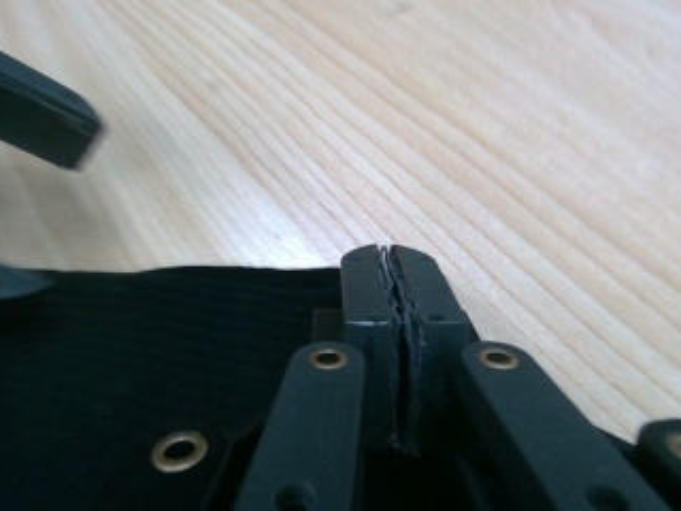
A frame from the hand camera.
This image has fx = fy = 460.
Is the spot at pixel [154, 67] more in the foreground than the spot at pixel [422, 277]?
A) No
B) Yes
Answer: A
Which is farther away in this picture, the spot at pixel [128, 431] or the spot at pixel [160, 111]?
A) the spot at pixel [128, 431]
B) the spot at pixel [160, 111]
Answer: B
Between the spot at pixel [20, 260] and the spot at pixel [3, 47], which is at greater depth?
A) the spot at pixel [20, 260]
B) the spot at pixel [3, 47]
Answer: B
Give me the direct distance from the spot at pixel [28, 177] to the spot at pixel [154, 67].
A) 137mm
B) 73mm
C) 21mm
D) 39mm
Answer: B
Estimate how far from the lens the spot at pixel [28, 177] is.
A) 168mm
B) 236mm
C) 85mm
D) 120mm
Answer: A
